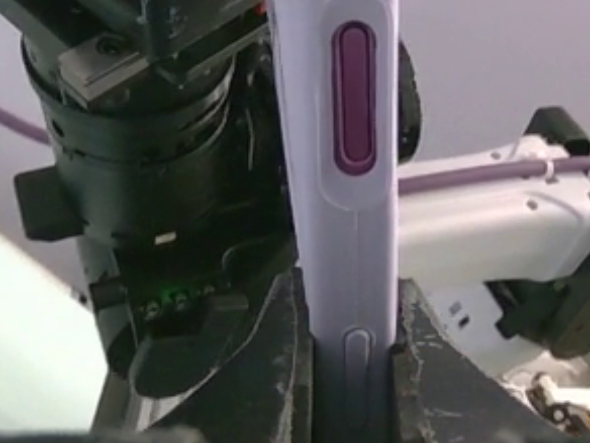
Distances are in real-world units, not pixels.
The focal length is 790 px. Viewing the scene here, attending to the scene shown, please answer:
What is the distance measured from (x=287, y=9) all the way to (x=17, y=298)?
65.4 cm

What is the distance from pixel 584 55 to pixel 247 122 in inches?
22.73

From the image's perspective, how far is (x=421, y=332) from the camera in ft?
0.35

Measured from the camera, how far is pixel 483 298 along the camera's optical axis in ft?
1.45

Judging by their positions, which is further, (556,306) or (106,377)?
(106,377)

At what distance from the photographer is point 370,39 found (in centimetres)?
9.4

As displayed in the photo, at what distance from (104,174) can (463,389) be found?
185 mm

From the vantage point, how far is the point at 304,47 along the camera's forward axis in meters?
0.09

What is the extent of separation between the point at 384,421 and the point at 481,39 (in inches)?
27.89

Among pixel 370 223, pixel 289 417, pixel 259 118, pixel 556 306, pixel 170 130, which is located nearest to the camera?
pixel 289 417

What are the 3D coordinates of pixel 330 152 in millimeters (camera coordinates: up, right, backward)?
(9, 5, -100)

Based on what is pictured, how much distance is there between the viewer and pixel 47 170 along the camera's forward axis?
285 mm

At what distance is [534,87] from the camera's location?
0.76 meters

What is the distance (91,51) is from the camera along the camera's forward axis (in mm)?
174

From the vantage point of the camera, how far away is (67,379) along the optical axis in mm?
681

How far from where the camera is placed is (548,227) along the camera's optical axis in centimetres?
37.5

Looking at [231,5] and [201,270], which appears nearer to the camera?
[231,5]

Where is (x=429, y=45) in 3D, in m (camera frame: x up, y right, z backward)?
(0.167, 0.128, -0.734)

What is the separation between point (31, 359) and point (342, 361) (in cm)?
61.0

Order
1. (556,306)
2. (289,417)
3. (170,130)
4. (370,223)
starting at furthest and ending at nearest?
1. (556,306)
2. (170,130)
3. (370,223)
4. (289,417)

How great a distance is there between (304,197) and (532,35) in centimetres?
69.8

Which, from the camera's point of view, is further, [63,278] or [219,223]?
[63,278]

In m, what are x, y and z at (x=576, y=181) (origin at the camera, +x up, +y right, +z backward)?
(0.020, 0.140, -0.381)
